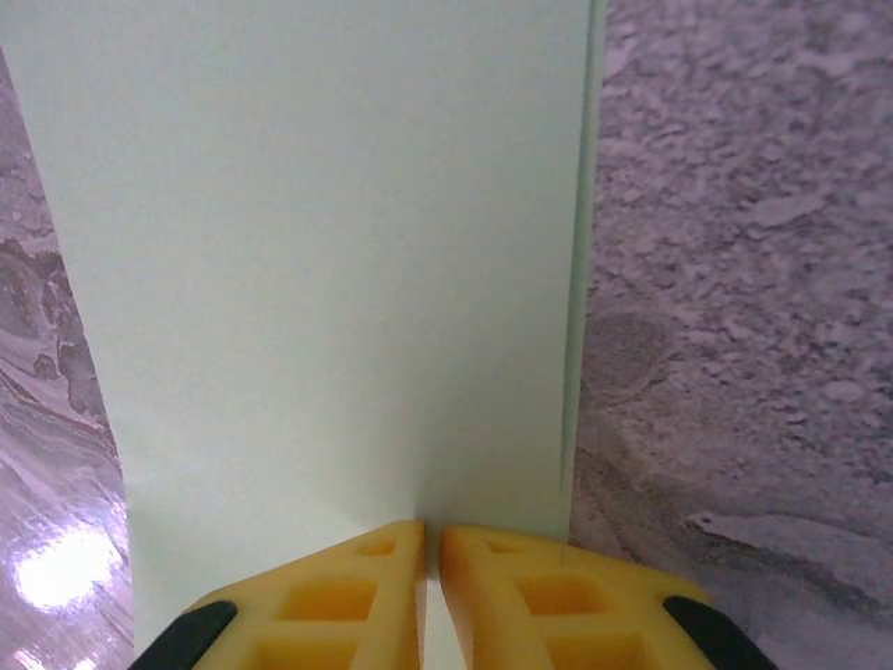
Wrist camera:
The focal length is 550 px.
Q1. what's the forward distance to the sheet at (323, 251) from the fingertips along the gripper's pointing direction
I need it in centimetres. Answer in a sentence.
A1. Only counting the approach direction, the sheet at (323, 251) is forward of the fingertip plane by 0.8 centimetres.

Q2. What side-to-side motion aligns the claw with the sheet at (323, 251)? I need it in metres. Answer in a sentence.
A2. Lining my fingers up with the sheet at (323, 251) takes a sideways move of 0.019 metres left.

